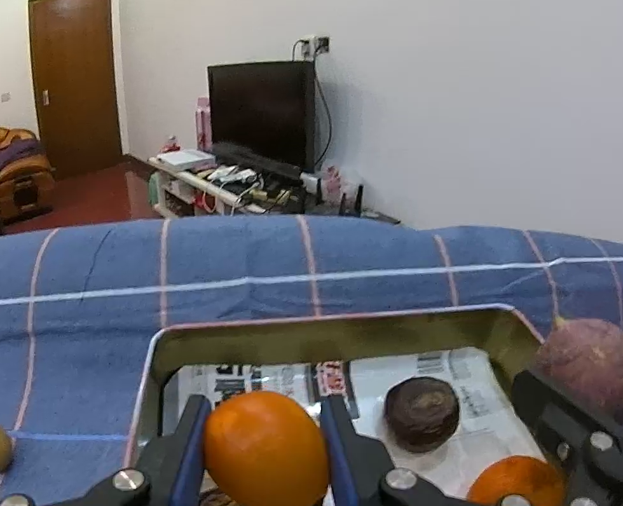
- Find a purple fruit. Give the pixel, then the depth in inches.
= <589, 365>, 3.8 inches
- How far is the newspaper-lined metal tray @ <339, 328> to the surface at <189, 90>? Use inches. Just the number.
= 103.5
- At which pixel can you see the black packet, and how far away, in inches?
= not in frame
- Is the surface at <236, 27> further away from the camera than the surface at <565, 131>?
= yes
